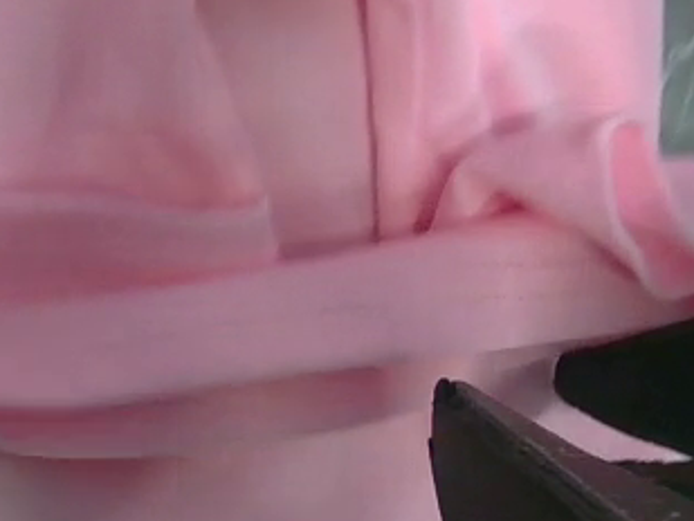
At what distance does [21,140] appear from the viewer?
0.162 meters

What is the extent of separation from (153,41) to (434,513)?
124 millimetres

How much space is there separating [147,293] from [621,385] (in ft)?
0.382

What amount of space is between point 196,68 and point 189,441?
2.95 inches

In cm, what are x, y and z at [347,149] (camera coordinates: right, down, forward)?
(-0.1, -2.5, 20.2)

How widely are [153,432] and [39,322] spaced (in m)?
0.030

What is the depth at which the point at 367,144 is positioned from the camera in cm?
20.5

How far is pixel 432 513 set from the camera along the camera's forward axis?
20.9 cm

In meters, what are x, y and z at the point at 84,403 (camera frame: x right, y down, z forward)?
(-0.044, 0.024, 0.142)

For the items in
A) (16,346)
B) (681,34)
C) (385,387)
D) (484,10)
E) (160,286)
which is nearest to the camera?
(16,346)

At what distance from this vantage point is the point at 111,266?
0.160 metres

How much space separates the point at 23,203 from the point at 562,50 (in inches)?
5.47

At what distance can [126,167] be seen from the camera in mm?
173

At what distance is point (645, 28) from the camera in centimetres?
24.2

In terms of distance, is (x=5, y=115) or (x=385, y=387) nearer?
(x=5, y=115)

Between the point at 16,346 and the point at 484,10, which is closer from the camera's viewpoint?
the point at 16,346

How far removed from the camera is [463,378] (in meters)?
0.204

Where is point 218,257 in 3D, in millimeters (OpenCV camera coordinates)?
(-26, -1, 173)

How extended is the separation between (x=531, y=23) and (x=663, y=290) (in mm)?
70

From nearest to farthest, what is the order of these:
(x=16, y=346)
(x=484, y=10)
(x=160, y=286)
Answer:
(x=16, y=346) → (x=160, y=286) → (x=484, y=10)

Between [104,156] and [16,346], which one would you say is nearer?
[16,346]

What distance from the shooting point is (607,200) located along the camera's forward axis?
7.42 inches

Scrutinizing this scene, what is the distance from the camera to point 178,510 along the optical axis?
0.178 metres
